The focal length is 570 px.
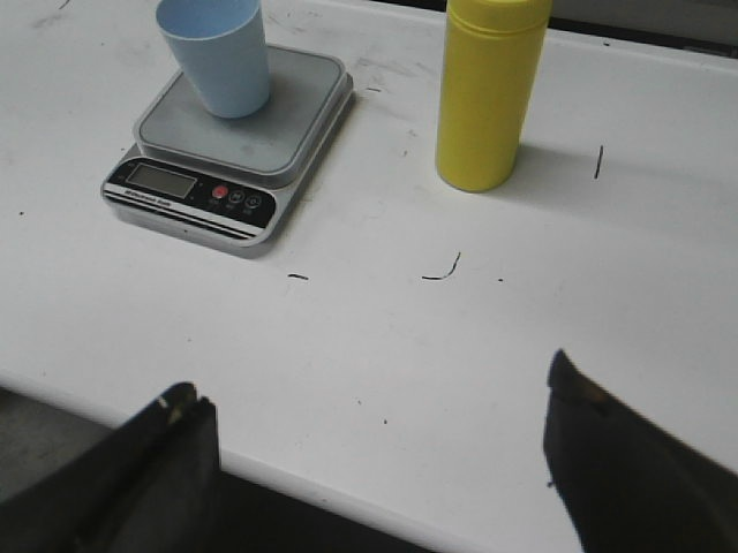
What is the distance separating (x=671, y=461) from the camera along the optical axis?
0.078 m

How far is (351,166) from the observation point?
47.9 cm

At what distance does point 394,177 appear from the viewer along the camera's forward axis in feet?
1.541

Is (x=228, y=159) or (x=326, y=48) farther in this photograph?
(x=326, y=48)

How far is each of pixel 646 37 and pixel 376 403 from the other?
1.463 feet

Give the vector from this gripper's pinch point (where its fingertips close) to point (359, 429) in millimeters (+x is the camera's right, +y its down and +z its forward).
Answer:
(-7, 72, 239)

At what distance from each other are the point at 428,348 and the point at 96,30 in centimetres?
49.7

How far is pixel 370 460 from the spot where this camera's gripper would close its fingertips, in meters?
0.244

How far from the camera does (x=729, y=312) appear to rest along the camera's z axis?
0.389 m

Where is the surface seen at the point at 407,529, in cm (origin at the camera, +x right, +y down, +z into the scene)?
(2.4, 15.1, 32.5)

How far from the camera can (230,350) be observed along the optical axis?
1.280 ft

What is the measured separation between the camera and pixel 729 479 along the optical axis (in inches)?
2.90

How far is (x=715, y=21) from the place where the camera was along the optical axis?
518 mm

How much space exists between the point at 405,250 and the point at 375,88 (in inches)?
7.35

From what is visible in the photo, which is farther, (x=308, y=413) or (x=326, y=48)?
(x=326, y=48)

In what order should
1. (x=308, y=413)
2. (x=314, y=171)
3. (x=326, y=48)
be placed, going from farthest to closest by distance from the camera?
(x=326, y=48), (x=314, y=171), (x=308, y=413)

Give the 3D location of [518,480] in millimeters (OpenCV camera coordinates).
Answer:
(90, 128, 335)

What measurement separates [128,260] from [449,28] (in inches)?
11.25

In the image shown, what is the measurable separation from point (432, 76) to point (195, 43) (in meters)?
0.235

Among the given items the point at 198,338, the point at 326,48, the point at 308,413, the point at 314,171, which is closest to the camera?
the point at 308,413

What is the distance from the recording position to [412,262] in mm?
423

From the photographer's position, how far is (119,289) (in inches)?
16.62

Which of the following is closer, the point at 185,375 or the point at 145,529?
the point at 145,529

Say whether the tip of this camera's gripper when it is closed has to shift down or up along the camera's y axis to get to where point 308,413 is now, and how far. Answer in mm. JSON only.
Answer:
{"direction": "down", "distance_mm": 64}

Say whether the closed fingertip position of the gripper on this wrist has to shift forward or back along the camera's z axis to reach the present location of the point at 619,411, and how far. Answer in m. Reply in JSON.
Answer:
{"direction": "back", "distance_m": 0.024}

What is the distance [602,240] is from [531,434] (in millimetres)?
163

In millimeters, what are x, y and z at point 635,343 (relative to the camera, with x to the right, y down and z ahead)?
(179, 54, 380)
